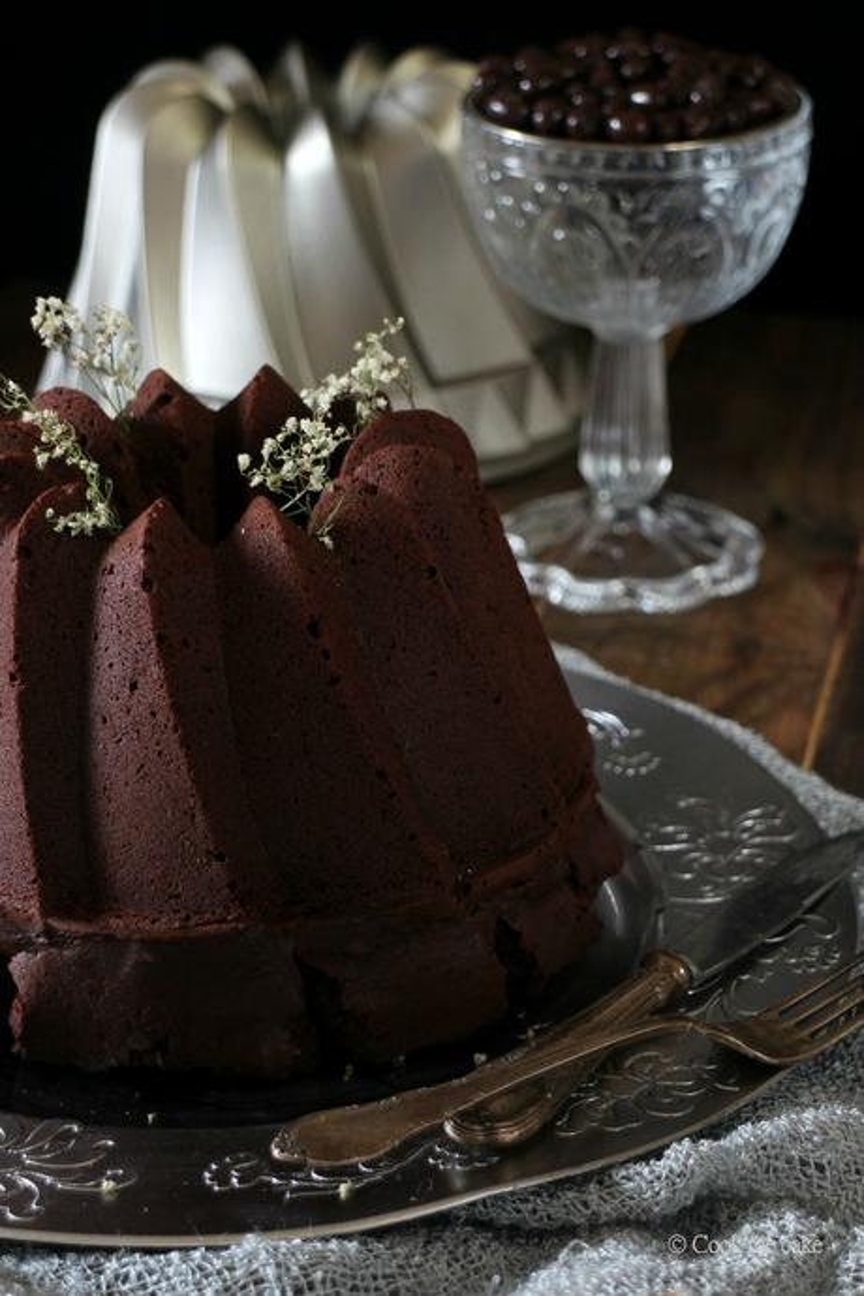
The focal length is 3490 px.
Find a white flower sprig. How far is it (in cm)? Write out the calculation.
Pixel: (320, 429)
Opposite edges: (275, 494), (404, 322)
Span in pixels = sqrt((404 - 275)^2 + (494 - 322)^2) = 215 px
Real span ≈ 5.5 cm
Depth = focal length * real span / span in pixels = 3490 * 5.5 / 215 = 89.3 cm
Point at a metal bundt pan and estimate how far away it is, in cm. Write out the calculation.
Pixel: (316, 241)
Opposite edges: (102, 128), (579, 380)
Span in pixels = sqrt((579 - 102)^2 + (380 - 128)^2) = 539 px
Real span ≈ 18.7 cm
Depth = focal length * real span / span in pixels = 3490 * 18.7 / 539 = 121.1 cm
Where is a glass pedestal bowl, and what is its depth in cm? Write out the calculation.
Pixel: (632, 299)
Opposite edges: (628, 607), (635, 145)
Span in pixels = sqrt((635 - 628)^2 + (607 - 145)^2) = 462 px
Real span ≈ 15.2 cm
Depth = focal length * real span / span in pixels = 3490 * 15.2 / 462 = 114.8 cm
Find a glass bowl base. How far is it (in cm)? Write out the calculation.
Pixel: (632, 553)
Opposite edges: (511, 547), (761, 556)
Span in pixels = sqrt((761 - 511)^2 + (556 - 547)^2) = 250 px
Real span ≈ 8.5 cm
Depth = focal length * real span / span in pixels = 3490 * 8.5 / 250 = 118.7 cm
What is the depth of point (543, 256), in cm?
114.2
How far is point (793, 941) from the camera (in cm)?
90.2
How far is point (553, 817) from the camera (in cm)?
88.5
